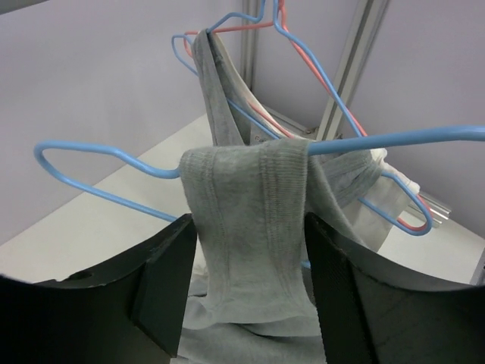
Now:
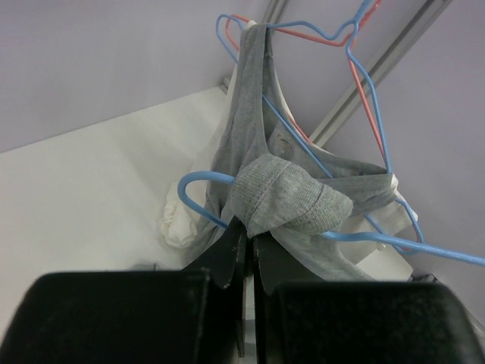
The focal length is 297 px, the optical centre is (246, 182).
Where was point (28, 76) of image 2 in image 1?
[33, 150]
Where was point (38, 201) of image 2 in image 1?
[72, 259]
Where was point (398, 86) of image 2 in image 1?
[395, 42]
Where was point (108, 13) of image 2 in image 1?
[83, 72]
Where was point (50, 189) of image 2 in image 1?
[80, 245]
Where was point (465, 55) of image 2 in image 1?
out of view
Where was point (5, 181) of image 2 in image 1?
[43, 247]
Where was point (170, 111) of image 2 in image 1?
[179, 142]
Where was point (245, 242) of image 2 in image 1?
on the gripper
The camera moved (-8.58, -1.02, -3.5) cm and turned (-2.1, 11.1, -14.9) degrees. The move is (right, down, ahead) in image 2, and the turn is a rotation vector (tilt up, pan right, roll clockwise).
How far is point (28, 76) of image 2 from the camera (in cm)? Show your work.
Match in image 1: (33, 150)
Lens distortion: small
Without the rotation = (33, 150) rotated by (2.1, -11.1, 14.9) degrees = (-50, 60)
Disparity in x = -50 − 28 = -78 px
Pixels from centre = -50 − 246 = -296 px
Depth = (focal length × move right − pixels from centre × move ahead) ÷ disparity = (297 × (-8.58) − (-296) × (-3.5)) ÷ (-78) = (-2548.26 − 1036) ÷ (-78) = -3584.26 ÷ (-78) = 46.0 cm
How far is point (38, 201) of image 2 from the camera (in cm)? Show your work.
Match in image 1: (72, 259)
Lens distortion: small
Without the rotation = (72, 259) rotated by (2.1, -11.1, 14.9) degrees = (-30, 196)
Disparity in x = -30 − 38 = -68 px
Pixels from centre = -30 − 246 = -276 px
Depth = (focal length × move right − pixels from centre × move ahead) ÷ disparity = (297 × (-8.58) − (-276) × (-3.5)) ÷ (-68) = (-2548.26 − 966) ÷ (-68) = -3514.26 ÷ (-68) = 51.7 cm
